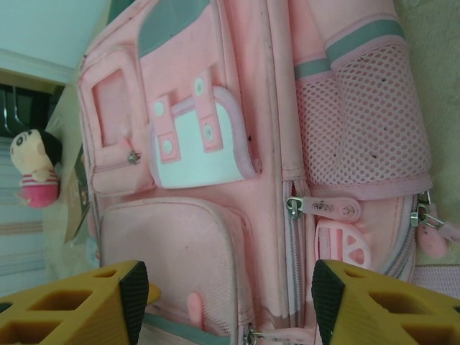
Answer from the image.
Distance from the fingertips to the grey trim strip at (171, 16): 9 inches.
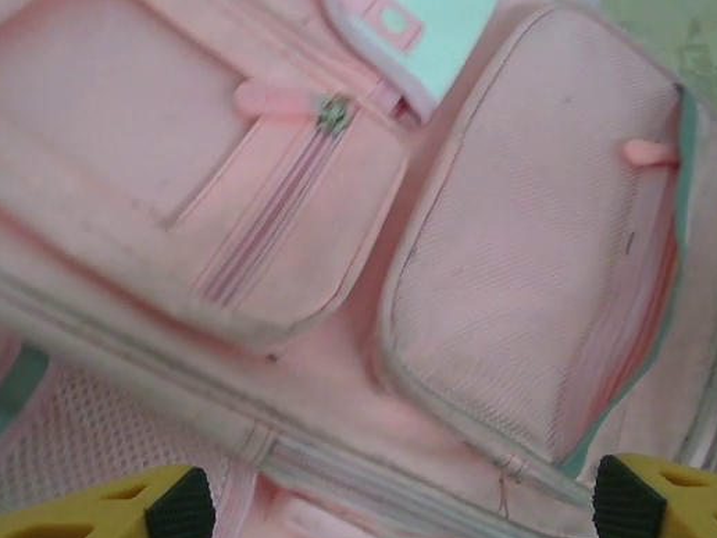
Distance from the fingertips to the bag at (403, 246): 4 inches.
